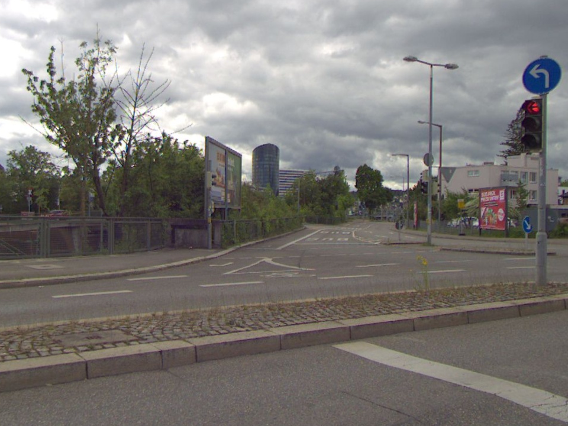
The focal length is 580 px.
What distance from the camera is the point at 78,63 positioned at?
16158mm

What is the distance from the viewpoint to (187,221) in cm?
2478

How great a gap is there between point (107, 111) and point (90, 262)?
18.9 feet

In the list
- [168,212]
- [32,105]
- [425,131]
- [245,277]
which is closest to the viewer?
[245,277]

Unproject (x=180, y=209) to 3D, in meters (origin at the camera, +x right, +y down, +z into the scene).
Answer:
(-4.13, -0.12, 22.83)

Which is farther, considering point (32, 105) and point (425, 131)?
point (425, 131)

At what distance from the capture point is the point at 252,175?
38.4m

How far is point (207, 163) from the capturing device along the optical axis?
22.6 metres

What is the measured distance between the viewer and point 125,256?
15387 mm

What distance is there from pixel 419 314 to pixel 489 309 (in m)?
1.45

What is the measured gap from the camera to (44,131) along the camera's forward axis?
744 inches

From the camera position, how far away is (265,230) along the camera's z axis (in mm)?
37863

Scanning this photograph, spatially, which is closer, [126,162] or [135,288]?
[135,288]

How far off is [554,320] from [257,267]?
731 cm

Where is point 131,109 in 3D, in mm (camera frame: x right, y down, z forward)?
(-5313, -3470, 19687)

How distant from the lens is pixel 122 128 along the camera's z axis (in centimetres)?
1751

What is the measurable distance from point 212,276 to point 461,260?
7.67 meters

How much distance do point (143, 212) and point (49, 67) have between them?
6876mm

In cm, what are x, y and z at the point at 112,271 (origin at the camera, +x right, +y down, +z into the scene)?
(-391, 129, 1286)

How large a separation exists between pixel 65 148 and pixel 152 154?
344 cm

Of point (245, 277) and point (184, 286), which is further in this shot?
point (245, 277)

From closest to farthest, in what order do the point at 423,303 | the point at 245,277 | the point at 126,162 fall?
1. the point at 423,303
2. the point at 245,277
3. the point at 126,162

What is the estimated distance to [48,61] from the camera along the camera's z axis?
1650 centimetres
